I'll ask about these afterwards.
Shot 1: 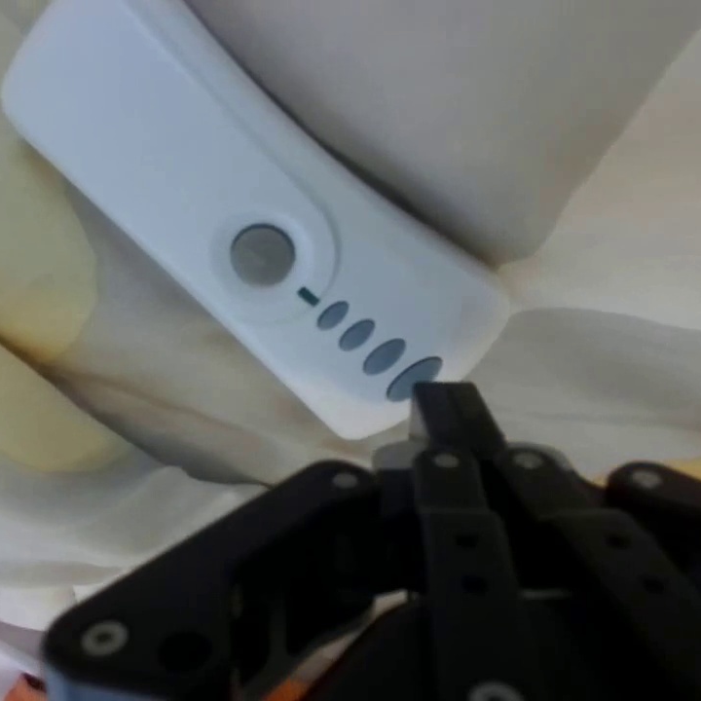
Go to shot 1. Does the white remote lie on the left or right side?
left
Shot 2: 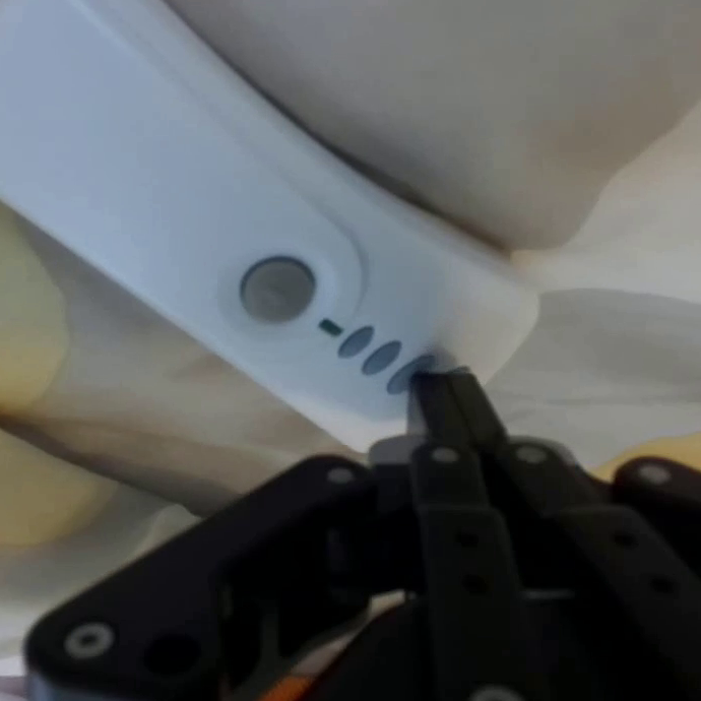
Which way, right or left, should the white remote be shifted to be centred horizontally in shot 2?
right
